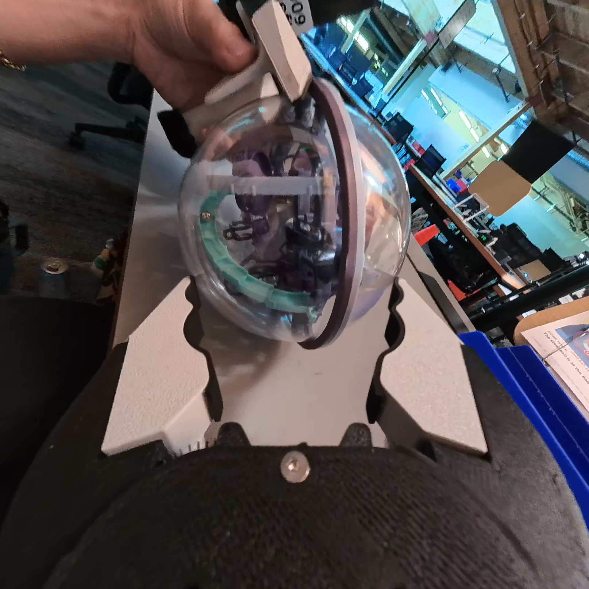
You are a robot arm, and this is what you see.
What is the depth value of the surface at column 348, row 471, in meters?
Estimated at 0.049 meters.
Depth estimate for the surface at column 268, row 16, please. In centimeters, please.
It's 12.1 centimeters away.
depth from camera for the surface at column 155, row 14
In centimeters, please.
Roughly 15.9 centimeters.
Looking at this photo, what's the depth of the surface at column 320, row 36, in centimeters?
473.5 centimeters from the camera.
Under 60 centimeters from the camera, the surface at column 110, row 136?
No
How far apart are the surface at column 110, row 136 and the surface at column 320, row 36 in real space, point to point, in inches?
Approximately 223.7 inches.
